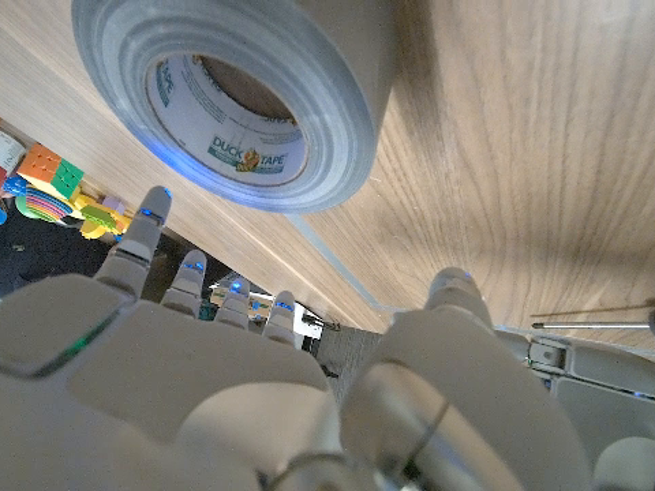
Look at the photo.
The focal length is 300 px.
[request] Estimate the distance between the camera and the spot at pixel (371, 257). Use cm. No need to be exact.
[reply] 34
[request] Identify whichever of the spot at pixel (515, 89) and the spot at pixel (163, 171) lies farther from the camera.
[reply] spot at pixel (163, 171)
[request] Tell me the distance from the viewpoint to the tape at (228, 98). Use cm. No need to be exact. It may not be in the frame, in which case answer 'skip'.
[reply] 18
